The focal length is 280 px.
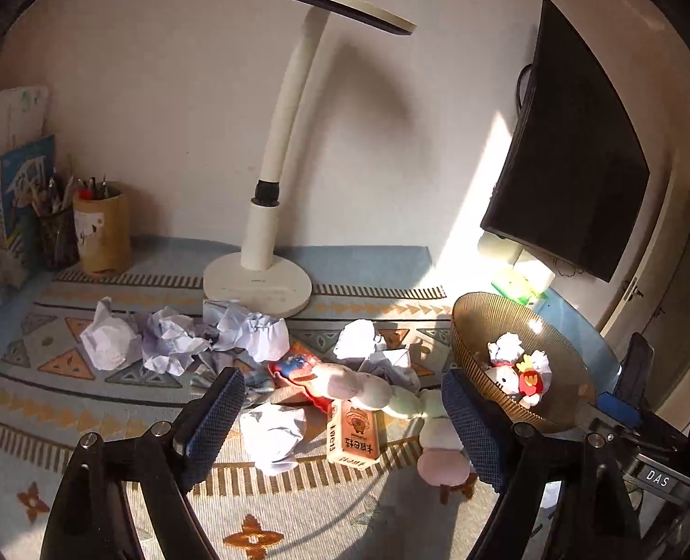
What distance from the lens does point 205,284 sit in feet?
1.13

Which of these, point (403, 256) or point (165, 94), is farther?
point (403, 256)

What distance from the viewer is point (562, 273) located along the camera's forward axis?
804mm

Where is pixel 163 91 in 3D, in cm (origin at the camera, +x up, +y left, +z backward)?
(28.1, 26.0, -28.1)

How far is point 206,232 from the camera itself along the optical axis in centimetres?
42.7

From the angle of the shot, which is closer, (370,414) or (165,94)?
(370,414)

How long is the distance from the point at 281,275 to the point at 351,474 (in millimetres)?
289

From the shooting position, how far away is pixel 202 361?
257mm

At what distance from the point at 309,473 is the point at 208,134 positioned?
1.447ft

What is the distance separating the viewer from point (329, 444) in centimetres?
20.5

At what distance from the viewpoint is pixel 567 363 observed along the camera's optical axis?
1.139 feet

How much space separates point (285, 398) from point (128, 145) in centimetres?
42.7

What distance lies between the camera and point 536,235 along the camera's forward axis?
19.92 inches

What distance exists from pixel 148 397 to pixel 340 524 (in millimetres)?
201

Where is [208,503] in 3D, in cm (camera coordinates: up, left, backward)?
(-16.5, 10.1, -14.3)

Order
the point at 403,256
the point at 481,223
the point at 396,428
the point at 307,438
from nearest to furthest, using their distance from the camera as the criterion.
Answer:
1. the point at 307,438
2. the point at 396,428
3. the point at 481,223
4. the point at 403,256

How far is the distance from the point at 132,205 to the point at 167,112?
0.16 meters

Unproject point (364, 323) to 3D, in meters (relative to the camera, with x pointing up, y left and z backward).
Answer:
(-0.047, -0.021, -0.307)

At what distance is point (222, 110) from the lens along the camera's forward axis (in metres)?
0.33

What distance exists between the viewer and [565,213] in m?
0.50

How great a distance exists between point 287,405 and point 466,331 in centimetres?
28.7

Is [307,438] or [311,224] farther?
[311,224]

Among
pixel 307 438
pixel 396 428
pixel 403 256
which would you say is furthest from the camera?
pixel 403 256
